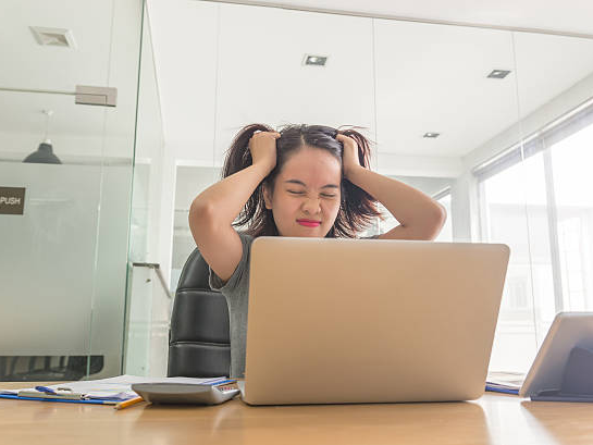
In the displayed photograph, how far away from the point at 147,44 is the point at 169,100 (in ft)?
1.26

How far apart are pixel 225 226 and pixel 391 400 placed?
0.63 meters

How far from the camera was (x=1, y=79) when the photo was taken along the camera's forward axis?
2109 millimetres

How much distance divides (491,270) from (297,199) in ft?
2.36

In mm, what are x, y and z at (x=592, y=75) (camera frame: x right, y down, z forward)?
(1912, -949, 3363)

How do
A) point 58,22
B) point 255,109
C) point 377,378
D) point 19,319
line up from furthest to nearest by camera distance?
point 255,109, point 58,22, point 19,319, point 377,378

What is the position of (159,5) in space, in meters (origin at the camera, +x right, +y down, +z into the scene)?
(-0.74, -1.16, 2.83)

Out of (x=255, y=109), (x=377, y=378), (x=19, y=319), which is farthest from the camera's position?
(x=255, y=109)

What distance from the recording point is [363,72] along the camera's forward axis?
3.12m

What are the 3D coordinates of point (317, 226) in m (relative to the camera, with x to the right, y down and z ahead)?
(0.05, 0.01, 1.27)

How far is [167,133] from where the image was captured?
310cm

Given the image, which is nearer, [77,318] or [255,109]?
[77,318]

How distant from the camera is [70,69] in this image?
2304 mm

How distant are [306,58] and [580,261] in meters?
2.10

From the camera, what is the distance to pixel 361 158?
62.3 inches

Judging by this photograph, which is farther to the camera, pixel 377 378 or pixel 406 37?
pixel 406 37

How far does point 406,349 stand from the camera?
60cm

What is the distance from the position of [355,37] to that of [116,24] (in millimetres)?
1330

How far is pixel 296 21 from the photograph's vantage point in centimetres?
298

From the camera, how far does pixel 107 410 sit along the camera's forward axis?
1.94 feet

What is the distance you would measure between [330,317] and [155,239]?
236cm

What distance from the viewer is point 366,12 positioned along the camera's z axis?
3068 mm

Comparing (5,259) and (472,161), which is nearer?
(5,259)
